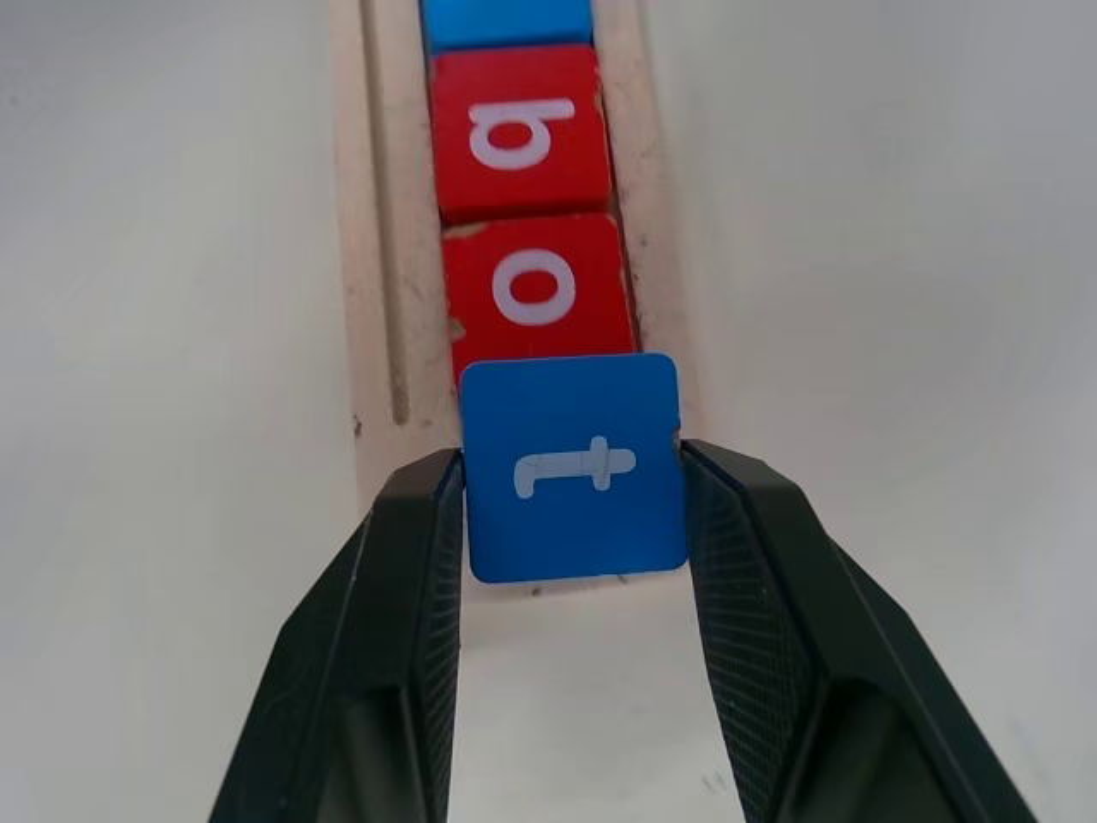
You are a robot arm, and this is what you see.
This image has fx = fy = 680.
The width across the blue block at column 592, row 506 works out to 1.2 inches.
